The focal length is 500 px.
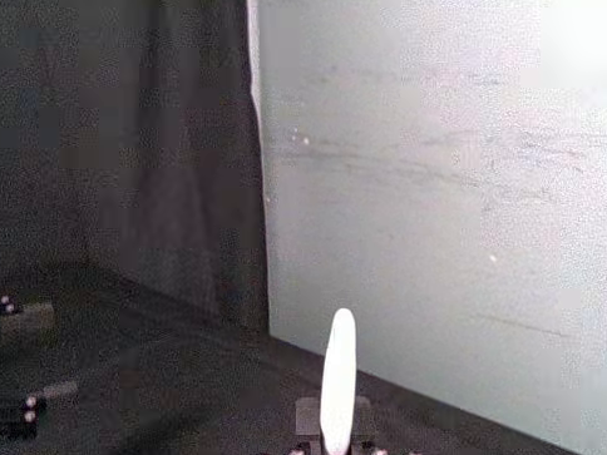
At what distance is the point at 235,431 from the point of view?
16.12 inches

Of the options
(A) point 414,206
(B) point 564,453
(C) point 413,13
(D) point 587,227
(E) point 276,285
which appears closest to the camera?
(B) point 564,453

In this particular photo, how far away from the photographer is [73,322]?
1.946 feet

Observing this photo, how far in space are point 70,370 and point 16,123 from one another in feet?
1.27

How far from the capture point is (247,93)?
82.7 centimetres

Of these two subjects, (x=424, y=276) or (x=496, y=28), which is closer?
(x=496, y=28)

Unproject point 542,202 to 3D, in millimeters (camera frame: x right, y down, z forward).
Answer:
(307, -32, 635)

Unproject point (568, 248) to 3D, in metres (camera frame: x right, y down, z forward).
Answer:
(0.339, 0.027, 0.630)

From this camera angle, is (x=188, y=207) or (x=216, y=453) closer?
(x=216, y=453)

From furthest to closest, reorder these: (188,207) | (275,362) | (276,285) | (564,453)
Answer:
(276,285) → (188,207) → (275,362) → (564,453)

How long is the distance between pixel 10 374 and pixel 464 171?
0.60 meters

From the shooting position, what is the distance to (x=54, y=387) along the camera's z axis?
30.0cm

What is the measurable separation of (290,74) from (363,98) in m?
0.14

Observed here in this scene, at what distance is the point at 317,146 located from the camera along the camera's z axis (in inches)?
32.13

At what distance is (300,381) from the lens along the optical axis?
474 millimetres

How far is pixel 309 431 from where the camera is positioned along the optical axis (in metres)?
0.14

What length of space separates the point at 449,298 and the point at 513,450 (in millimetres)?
369

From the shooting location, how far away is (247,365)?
0.50 meters

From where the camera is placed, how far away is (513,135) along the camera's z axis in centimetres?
63.7

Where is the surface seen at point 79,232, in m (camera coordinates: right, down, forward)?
(-0.362, 0.008, 0.793)

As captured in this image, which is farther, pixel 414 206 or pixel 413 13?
pixel 414 206

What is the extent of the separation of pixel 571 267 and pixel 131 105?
674 mm

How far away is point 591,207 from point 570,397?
0.27 meters
